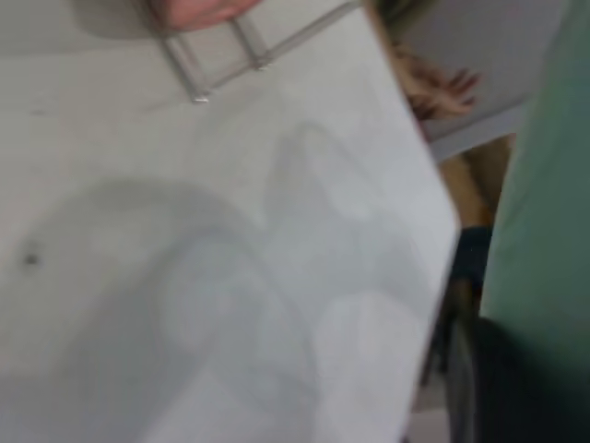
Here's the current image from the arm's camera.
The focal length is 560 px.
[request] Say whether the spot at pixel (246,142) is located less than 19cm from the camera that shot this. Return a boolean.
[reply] False
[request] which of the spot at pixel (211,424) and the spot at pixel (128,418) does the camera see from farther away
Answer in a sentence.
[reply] It would be the spot at pixel (211,424).
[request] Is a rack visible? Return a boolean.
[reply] True
